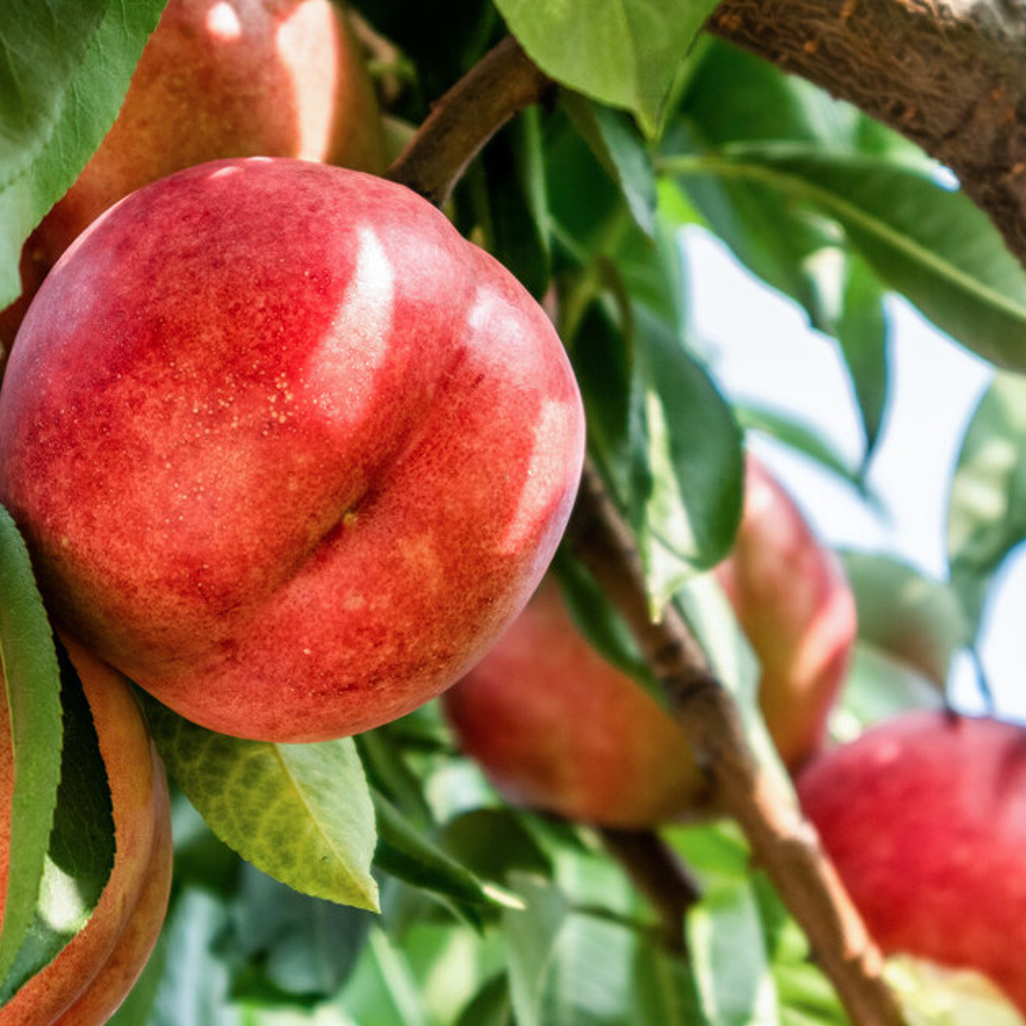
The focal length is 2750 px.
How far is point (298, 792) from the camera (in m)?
0.367
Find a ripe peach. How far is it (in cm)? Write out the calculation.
Pixel: (287, 445)
Edge pixels: (82, 238), (483, 650)
Apparent size = sqrt((483 - 82)**2 + (650 - 238)**2) = 575 px
Actual size ~ 7.1 cm
Distance = focal length * actual size / apparent size = 2750 * 7.1 / 575 = 34.0 cm
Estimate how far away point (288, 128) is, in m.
0.404
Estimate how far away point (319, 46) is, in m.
0.411
